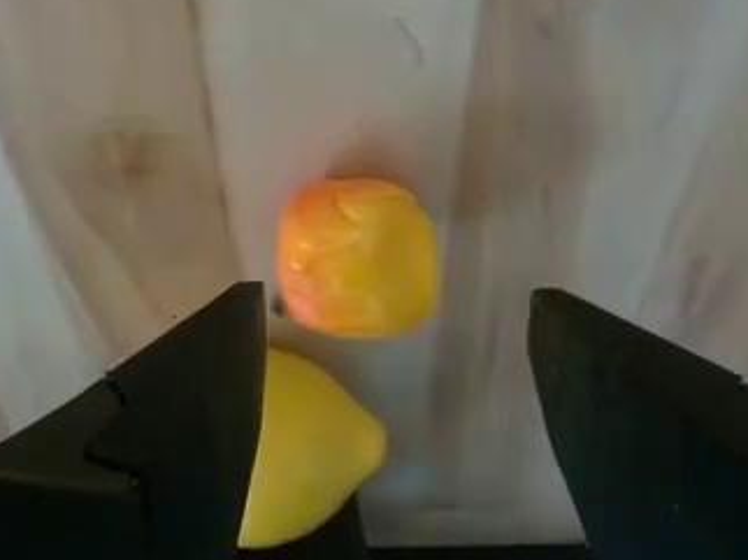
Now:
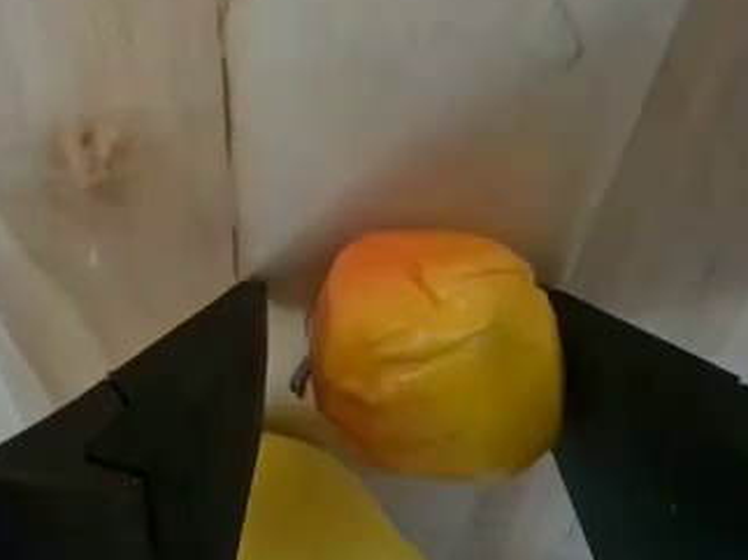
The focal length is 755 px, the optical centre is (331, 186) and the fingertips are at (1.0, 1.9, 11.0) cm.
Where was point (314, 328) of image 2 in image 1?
[276, 254]
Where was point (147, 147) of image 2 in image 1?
[158, 138]
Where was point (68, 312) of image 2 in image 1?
[113, 262]
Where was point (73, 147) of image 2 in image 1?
[110, 141]
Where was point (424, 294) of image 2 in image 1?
[339, 214]
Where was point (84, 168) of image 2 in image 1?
[118, 154]
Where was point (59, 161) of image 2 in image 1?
[100, 150]
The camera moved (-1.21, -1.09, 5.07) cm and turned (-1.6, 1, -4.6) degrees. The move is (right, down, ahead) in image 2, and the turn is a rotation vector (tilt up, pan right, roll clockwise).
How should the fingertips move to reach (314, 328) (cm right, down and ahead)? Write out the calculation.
Match in image 1: (276, 254)
Lens distortion: small
Corrected for the turn = (276, 254) rotated by (1.6, -1, 4.6) degrees = (258, 228)
Parallax in y = 228 - 328 = -100 px
Pixels from centre = 228 - 186 = 42 px
Depth = (focal length × move down - pixels from centre × move ahead) / parallax = (755 × (-1.09) - 42 × 5.07) / (-100) = (-822.95 - 212.94) / (-100) = -1035.89 / (-100) = 10.4 cm
Right of the camera = (x - centre x) × depth / focal length = (314 - 331) × 10.4 / 755 = -0.2 cm
Down from the camera = (y - centre y) × depth / focal length = (328 - 186) × 10.4 / 755 = 2.0 cm
Offset = (right, down, depth) - fingertips = (-0.2, 2.0, 10.4) - (1.0, 1.9, 11.0) = (-1.2, 0.1, -0.6) cm
Between the fingers? yes
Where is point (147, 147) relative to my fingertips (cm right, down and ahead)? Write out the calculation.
Match in image 1: (158, 138)
Lens distortion: small
Corrected for the turn = (158, 138) rotated by (1.6, -1, 4.6) degrees = (149, 102)
Parallax in y = 102 - 147 = -45 px
Pixels from centre = 102 - 186 = -84 px
Depth = (focal length × move down - pixels from centre × move ahead) / parallax = (755 × (-1.09) - (-84) × 5.07) / (-45) = (-822.95 - (-425.88)) / (-45) = -397.07 / (-45) = 8.8 cm
Right of the camera = (x - centre x) × depth / focal length = (147 - 331) × 8.8 / 755 = -2.1 cm
Down from the camera = (y - centre y) × depth / focal length = (147 - 186) × 8.8 / 755 = -0.5 cm
Offset = (right, down, depth) - fingertips = (-2.1, -0.5, 8.8) - (1.0, 1.9, 11.0) = (-3.1, -2.4, -2.2) cm
Between the fingers? no
